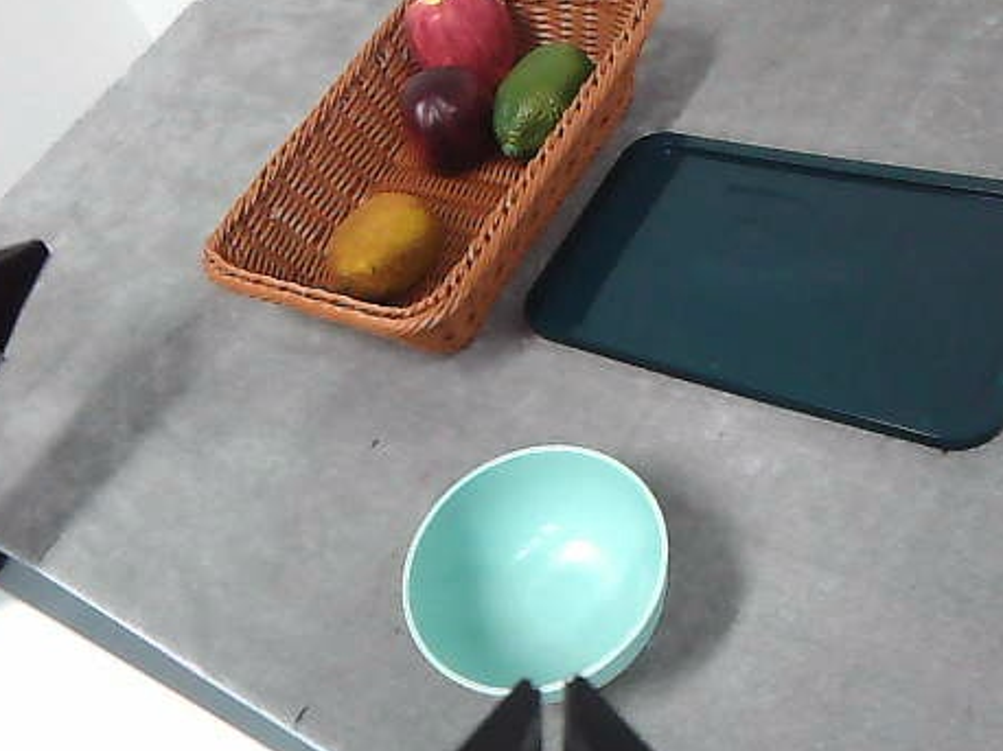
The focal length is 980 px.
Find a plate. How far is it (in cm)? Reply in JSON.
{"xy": [815, 283], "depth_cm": 52.3}
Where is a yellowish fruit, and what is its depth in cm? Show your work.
Pixel: (384, 244)
Opposite edges: (349, 215), (416, 281)
Apparent size = sqrt((416 - 349)**2 + (281 - 215)**2) = 94 px
Actual size ~ 5.6 cm
Depth = focal length * actual size / apparent size = 980 * 5.6 / 94 = 58.4 cm
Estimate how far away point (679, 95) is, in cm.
63.8
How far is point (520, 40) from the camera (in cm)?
67.2
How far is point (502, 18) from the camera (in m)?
0.636
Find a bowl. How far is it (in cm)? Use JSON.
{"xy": [535, 565], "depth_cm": 47.7}
